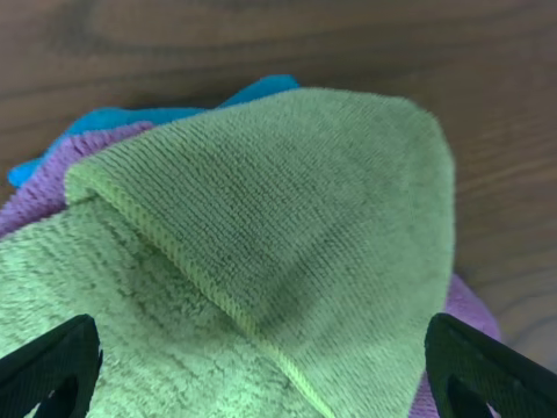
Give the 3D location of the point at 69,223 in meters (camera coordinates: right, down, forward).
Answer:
(-0.063, 0.004, 0.110)

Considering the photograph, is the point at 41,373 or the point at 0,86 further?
the point at 0,86

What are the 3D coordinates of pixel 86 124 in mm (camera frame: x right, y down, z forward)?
(-87, -38, 164)

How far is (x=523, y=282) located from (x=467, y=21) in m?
0.150

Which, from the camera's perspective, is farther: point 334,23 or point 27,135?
point 334,23

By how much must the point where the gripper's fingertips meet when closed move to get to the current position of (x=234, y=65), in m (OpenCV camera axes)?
(-0.019, -0.115, 0.116)

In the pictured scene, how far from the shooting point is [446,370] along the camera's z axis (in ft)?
0.292

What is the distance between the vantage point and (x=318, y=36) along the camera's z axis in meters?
0.216

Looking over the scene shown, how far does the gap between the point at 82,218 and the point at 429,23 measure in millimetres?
214

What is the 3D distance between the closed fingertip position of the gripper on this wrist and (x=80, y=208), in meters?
0.067

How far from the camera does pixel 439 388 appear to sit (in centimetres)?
9.2

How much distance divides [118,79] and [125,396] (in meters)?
0.166

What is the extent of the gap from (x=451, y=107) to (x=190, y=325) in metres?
0.184

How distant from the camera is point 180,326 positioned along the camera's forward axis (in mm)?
111

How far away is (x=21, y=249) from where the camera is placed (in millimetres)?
107

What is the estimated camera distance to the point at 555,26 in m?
0.225

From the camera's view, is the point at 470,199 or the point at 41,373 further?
the point at 470,199

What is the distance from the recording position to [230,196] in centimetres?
11.4

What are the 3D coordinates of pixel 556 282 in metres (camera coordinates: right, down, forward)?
(0.144, 0.038, 0.202)

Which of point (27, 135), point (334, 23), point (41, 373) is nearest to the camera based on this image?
point (41, 373)

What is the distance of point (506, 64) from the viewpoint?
0.721 feet

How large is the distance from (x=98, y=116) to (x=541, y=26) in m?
0.250

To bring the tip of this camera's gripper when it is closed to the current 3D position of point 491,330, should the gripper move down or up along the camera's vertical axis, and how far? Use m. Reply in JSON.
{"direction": "down", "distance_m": 0.020}

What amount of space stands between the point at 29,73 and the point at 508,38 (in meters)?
0.274

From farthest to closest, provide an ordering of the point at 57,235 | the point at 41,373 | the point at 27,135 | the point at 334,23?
the point at 334,23, the point at 27,135, the point at 57,235, the point at 41,373

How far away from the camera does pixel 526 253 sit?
0.204 m

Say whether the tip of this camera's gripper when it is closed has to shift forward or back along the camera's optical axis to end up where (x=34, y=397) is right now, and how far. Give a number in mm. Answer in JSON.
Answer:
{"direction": "back", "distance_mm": 28}
